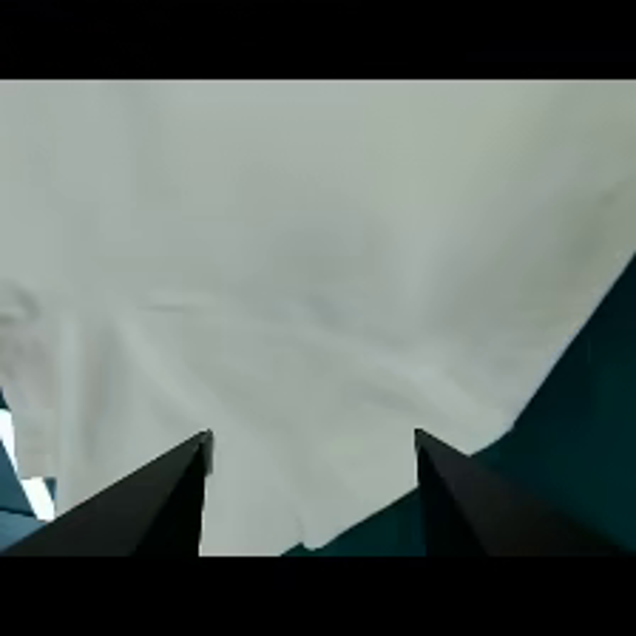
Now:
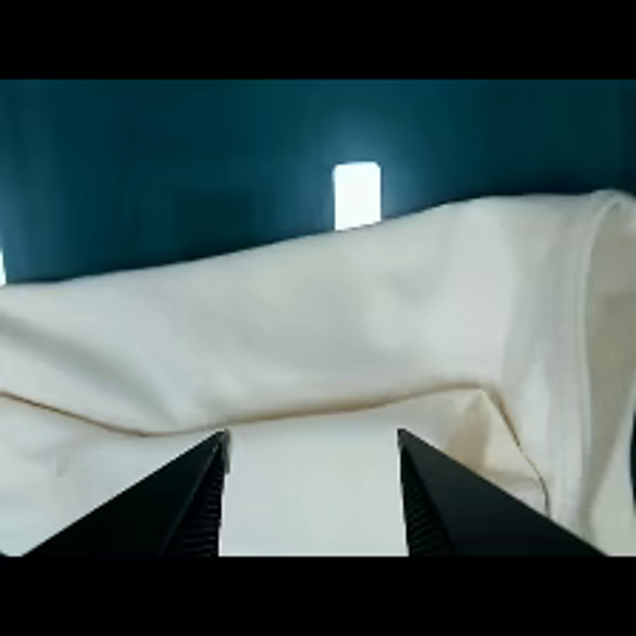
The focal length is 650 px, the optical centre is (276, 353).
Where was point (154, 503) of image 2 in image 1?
on the gripper
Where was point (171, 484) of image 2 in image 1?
on the gripper
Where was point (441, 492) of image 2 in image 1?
on the gripper
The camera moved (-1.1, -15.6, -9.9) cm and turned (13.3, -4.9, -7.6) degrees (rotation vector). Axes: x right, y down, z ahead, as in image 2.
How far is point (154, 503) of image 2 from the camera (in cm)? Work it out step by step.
Same point in image 1: it moves with the camera, so can't triangulate
Depth ≈ 12.3 cm
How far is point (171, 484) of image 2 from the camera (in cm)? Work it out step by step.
Same point in image 1: it moves with the camera, so can't triangulate
Depth ≈ 13.3 cm
